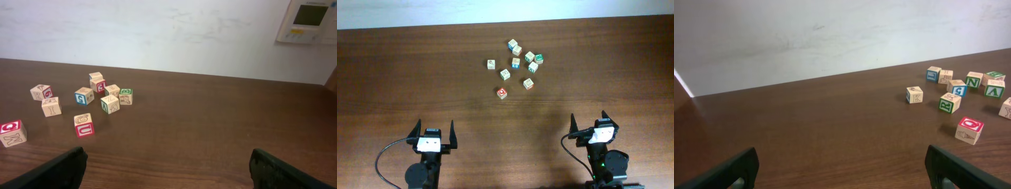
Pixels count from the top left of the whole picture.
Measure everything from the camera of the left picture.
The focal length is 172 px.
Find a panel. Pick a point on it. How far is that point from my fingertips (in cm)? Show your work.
Where the fingertips would meet: pixel (166, 156), depth ≈ 9.5 cm
Panel: pixel (308, 21), depth ≈ 51.3 cm
Ahead = object depth - fingertip depth = 51.3 - 9.5 = 41.8 cm
Right of the fingertips ≈ 42.9 cm
Down from the fingertips ≈ -25.5 cm
Distance = √(ahead² + right² + down²) = √(41.8² + 42.9² + (-25.5)²) = 65.1 cm
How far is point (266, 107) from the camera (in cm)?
46.7
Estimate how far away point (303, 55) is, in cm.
57.6
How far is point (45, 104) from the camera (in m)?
0.359
